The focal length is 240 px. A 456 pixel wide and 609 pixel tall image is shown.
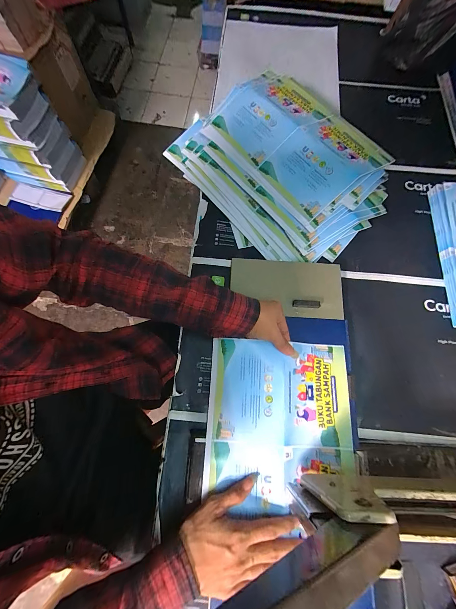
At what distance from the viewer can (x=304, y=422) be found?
364 mm

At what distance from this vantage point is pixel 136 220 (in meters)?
1.46

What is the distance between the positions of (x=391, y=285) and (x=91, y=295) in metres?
0.52

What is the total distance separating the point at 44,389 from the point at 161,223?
131.8 cm

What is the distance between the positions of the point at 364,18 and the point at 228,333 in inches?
43.01

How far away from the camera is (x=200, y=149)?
521 millimetres

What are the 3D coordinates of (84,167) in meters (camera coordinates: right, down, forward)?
(-0.824, -0.787, 1.367)

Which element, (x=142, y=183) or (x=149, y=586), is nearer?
(x=149, y=586)

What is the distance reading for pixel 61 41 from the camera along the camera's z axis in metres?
1.23

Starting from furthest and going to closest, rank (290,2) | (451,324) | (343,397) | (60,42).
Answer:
1. (60,42)
2. (290,2)
3. (451,324)
4. (343,397)

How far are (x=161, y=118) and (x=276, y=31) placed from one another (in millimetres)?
1390

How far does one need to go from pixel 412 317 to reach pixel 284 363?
28.0 cm

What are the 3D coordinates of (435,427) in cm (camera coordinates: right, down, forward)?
(34.4, 20.3, 39.5)

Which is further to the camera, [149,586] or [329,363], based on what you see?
[329,363]

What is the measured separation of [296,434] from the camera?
0.36m

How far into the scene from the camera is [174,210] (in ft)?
4.87

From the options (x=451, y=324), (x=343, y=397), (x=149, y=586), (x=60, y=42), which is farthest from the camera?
(x=60, y=42)

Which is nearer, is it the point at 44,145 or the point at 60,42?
the point at 44,145

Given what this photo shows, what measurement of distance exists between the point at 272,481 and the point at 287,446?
0.05 meters

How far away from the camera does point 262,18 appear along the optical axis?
29.26 inches

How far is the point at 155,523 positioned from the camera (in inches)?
13.52

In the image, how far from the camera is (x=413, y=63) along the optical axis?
2.061ft

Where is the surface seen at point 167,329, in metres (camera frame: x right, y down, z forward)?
(-0.131, 0.055, 0.514)
